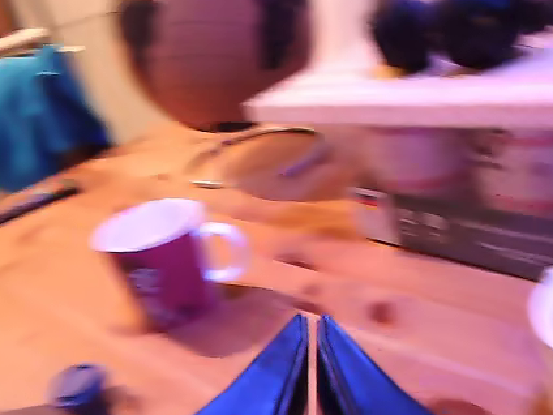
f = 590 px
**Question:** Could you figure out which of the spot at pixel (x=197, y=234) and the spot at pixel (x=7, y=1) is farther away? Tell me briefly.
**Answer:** The spot at pixel (x=7, y=1), I'd say.

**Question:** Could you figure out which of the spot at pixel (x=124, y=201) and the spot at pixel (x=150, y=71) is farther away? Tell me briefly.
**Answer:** The spot at pixel (x=124, y=201), I'd say.

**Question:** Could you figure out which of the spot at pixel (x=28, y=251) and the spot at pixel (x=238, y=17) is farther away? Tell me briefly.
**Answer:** The spot at pixel (x=28, y=251), I'd say.

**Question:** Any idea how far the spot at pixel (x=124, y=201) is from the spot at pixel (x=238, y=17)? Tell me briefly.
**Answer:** Roughly 30.3 centimeters.

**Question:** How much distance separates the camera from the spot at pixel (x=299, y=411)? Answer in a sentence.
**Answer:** The camera is 10.7 centimeters from the spot at pixel (x=299, y=411).

